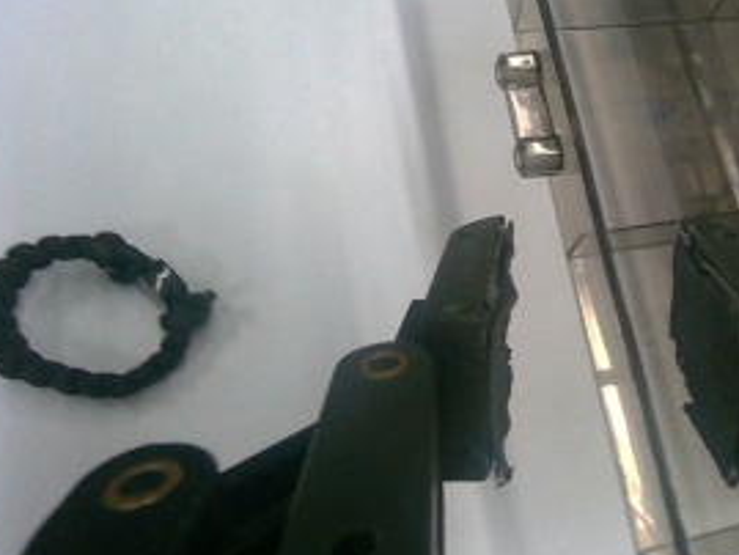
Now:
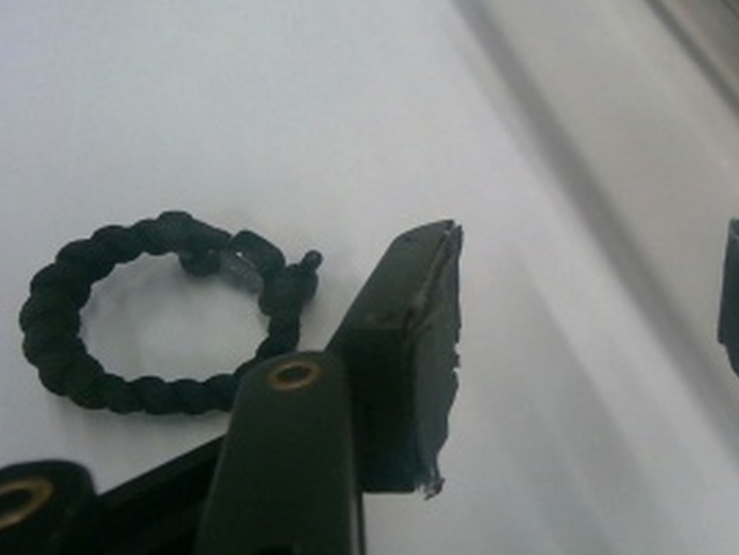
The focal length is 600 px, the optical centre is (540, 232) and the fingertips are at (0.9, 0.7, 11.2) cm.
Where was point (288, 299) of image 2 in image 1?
[182, 323]
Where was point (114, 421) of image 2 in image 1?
[29, 392]
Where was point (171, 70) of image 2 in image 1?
[143, 82]
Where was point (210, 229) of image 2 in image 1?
[135, 252]
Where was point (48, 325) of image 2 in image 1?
out of view
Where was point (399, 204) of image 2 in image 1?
[299, 250]
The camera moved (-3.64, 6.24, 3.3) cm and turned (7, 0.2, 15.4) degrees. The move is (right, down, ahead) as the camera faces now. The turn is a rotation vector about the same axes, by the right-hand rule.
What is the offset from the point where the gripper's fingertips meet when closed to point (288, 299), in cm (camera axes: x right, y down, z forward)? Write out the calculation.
Same point in image 1: (182, 323)
Lens distortion: small
Without the rotation = (182, 323) rotated by (-7, -0.2, -15.4) degrees = (215, 496)
Parallax in y = 496 - 299 = 197 px
Pixels from centre = 496 - 232 = 264 px
Depth = (focal length * move down - pixels from centre * move ahead) / parallax = (600 * 6.24 - 264 * 3.3) / 197 = (3744 - 871.2) / 197 = 2872.8 / 197 = 14.6 cm
Right of the camera = (x - centre x) * depth / focal length = (288 - 540) * 14.6 / 600 = -6.1 cm
Down from the camera = (y - centre y) * depth / focal length = (299 - 232) * 14.6 / 600 = 1.6 cm
From the fingertips = (right, down, depth) - fingertips = (-6.1, 1.6, 14.6) - (0.9, 0.7, 11.2) = (-7.0, 0.9, 3.4) cm
Between the fingers? no
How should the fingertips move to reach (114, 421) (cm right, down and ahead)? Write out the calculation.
Same point in image 1: (29, 392)
Lens distortion: small
Without the rotation = (29, 392) rotated by (-7, -0.2, -15.4) degrees = (71, 614)
Parallax in y = 614 - 421 = 193 px
Pixels from centre = 614 - 232 = 382 px
Depth = (focal length * move down - pixels from centre * move ahead) / parallax = (600 * 6.24 - 382 * 3.3) / 193 = (3744 - 1260.6) / 193 = 2483.4 / 193 = 12.9 cm
Right of the camera = (x - centre x) * depth / focal length = (114 - 540) * 12.9 / 600 = -9.2 cm
Down from the camera = (y - centre y) * depth / focal length = (421 - 232) * 12.9 / 600 = 4.1 cm
From the fingertips = (right, down, depth) - fingertips = (-9.2, 4.1, 12.9) - (0.9, 0.7, 11.2) = (-10.1, 3.4, 1.7) cm
Between the fingers? no
